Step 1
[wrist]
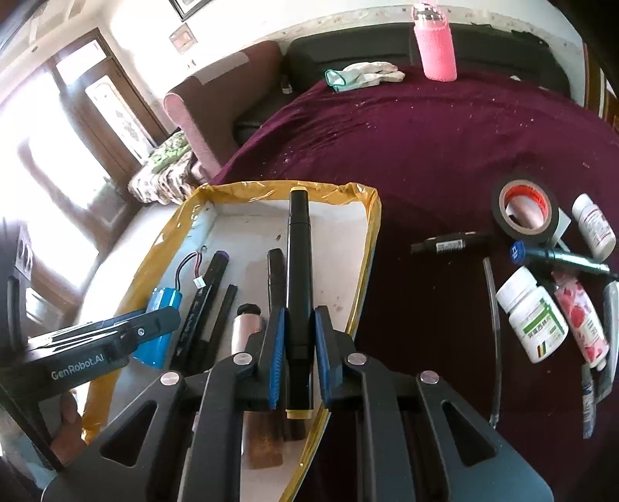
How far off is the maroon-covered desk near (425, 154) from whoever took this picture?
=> 22.2 cm.
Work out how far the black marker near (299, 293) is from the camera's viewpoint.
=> 12.1 cm.
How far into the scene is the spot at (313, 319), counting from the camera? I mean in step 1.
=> 11.4 cm.
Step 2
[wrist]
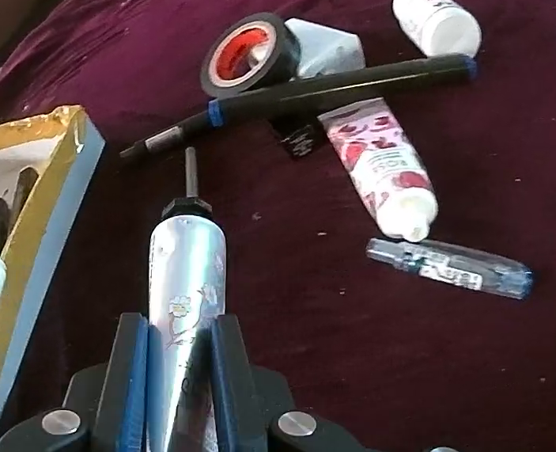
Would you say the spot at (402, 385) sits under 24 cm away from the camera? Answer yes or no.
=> Yes.
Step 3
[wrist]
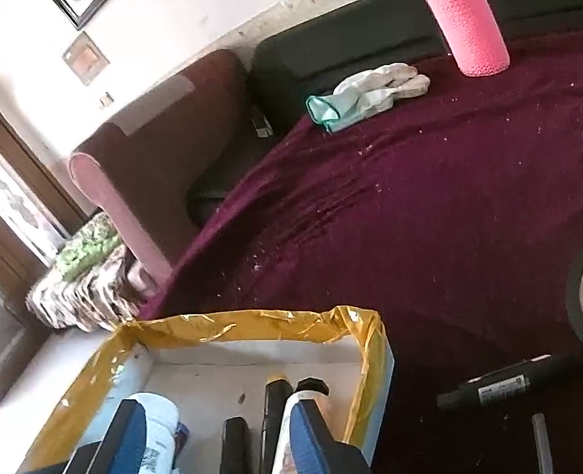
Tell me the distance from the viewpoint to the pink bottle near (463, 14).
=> 41.4 cm.
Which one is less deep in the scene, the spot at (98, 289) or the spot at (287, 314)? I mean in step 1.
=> The spot at (287, 314).
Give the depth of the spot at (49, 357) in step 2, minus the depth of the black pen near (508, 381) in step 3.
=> 7.0 cm.
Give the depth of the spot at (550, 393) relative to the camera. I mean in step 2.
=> 14.3 cm.
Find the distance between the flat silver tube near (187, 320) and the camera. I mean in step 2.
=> 12.3 cm.
